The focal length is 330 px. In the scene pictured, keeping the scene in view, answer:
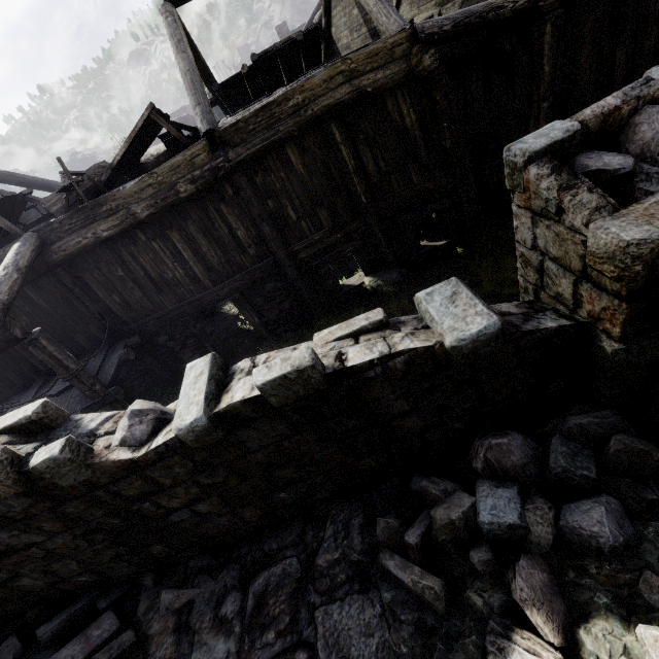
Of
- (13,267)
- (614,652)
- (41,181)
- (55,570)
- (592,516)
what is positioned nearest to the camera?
(614,652)

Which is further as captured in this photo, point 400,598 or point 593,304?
point 400,598

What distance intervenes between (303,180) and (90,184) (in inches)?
208

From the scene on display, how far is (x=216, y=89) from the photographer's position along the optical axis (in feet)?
38.8

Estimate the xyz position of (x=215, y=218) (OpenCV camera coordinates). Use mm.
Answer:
(-2703, -2630, 7828)

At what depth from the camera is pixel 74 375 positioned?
686 cm

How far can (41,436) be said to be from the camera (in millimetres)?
3275

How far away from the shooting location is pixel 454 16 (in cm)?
644

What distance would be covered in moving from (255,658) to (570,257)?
4.84 metres

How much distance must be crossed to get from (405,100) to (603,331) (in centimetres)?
662

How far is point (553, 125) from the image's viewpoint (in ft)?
9.07

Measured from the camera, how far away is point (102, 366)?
8.34 meters

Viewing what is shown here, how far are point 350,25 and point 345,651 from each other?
43.6ft

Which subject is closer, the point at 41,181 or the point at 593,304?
the point at 593,304

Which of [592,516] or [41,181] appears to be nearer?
[592,516]

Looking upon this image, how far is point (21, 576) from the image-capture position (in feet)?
12.7

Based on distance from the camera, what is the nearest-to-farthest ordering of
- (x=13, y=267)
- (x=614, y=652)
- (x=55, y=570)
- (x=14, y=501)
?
(x=614, y=652), (x=14, y=501), (x=55, y=570), (x=13, y=267)

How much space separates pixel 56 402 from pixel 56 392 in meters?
0.26

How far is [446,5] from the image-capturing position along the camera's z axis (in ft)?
31.0

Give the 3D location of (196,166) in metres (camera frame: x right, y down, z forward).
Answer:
(-2.91, -3.56, 7.18)

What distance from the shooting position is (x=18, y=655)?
3.99m

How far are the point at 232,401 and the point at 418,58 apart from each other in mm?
7655

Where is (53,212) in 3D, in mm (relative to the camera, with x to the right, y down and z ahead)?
(-6526, -2759, 7777)
